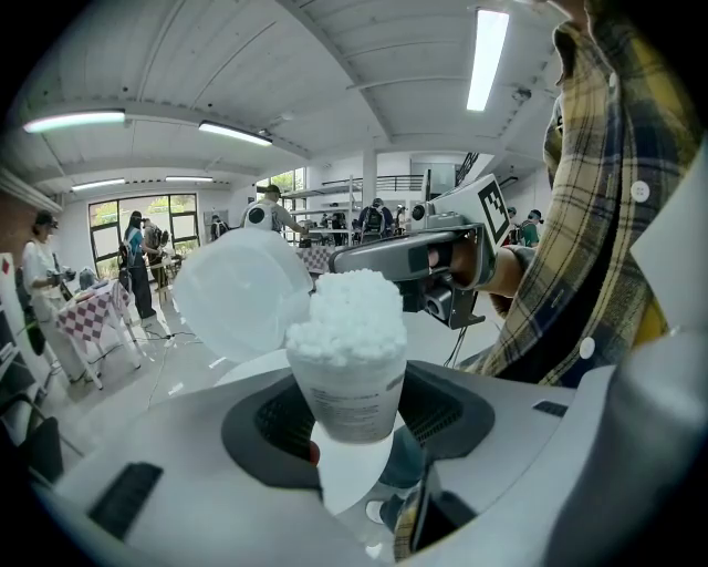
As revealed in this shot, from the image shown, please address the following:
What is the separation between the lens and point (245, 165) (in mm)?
3421

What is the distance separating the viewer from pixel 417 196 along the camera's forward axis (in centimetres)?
764.9

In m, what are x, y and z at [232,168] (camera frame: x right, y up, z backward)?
(-3.125, 2.901, -3.212)

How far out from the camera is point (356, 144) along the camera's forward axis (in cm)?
285.3

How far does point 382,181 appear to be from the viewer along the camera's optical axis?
7.989 metres

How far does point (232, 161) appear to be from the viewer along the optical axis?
2.964 metres

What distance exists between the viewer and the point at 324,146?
9.936 ft

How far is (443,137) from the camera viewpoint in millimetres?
2275

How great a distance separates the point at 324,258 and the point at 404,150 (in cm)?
256.1

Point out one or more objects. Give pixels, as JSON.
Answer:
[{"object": "container", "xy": [350, 381]}]

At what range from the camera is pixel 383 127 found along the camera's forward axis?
205.9 centimetres

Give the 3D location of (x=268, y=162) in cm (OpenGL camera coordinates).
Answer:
(-226.4, 312.6, -350.9)
